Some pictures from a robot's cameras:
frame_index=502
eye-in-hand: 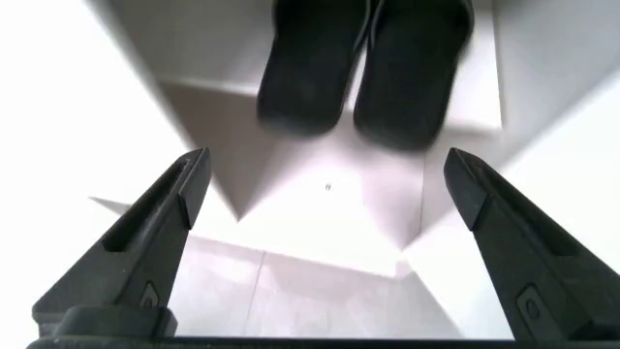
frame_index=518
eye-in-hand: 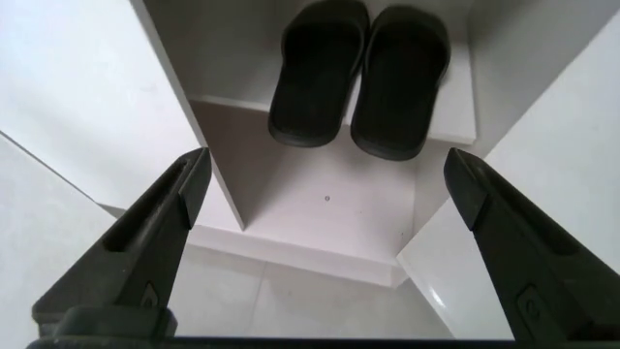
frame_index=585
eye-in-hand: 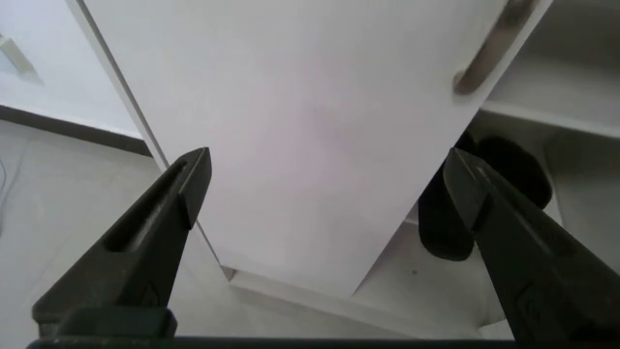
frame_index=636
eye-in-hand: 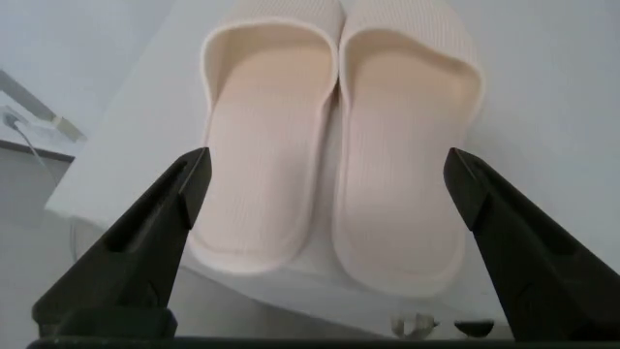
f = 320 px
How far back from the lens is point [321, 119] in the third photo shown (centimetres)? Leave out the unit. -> 27.7
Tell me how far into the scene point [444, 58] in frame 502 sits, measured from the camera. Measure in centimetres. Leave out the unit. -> 23.5
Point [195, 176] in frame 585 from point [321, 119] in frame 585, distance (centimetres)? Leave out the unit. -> 18.3
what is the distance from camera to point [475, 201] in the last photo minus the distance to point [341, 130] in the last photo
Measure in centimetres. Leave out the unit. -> -12.1
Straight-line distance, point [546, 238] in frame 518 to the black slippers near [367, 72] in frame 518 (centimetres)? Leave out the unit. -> 23.8
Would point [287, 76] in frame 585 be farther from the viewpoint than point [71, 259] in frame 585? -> No.
